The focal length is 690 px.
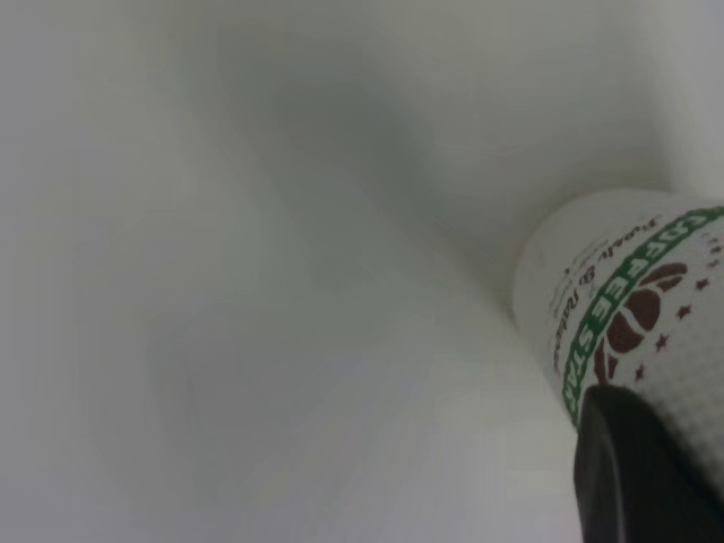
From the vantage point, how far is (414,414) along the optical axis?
0.25m

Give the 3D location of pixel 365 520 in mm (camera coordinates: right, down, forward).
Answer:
(-1, 91, 261)

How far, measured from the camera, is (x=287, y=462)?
0.837ft

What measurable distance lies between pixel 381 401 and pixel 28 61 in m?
0.16

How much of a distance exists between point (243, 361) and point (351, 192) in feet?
0.23

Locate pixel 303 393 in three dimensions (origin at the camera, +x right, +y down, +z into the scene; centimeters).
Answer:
(-2.4, 4.1, 25.0)

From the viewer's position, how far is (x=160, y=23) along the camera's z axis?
223 millimetres

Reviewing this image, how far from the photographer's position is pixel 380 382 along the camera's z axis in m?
0.25

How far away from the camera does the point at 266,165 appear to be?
23.4cm

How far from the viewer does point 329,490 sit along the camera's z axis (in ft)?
0.85

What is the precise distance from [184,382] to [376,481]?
0.08m

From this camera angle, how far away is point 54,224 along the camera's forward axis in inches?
9.25

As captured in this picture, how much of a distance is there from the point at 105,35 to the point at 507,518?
220mm

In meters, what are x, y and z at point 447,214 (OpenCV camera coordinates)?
(0.027, -0.023, 0.240)

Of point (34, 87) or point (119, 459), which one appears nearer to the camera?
point (34, 87)

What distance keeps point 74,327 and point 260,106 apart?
10.0 cm

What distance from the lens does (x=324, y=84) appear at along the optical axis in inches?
9.02

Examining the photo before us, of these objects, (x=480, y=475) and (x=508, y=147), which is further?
(x=480, y=475)

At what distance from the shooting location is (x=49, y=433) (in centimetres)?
24.9

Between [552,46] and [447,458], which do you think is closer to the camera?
[552,46]

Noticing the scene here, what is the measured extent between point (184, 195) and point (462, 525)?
15.8 centimetres
